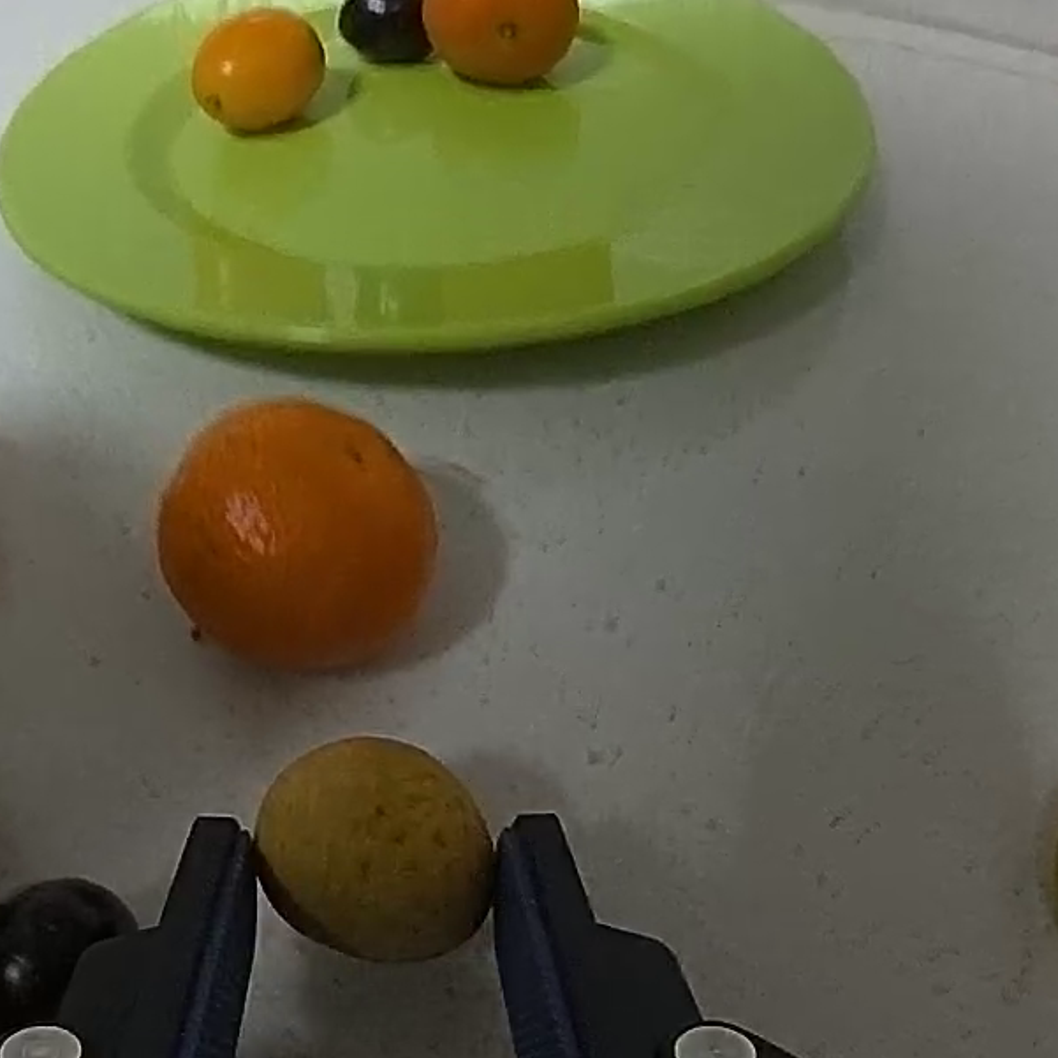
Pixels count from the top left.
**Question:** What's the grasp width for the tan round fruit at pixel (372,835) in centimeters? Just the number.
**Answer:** 2.5

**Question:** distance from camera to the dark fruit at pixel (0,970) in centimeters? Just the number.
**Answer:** 11.4

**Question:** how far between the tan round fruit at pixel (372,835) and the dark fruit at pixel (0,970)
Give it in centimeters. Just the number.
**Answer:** 4.7

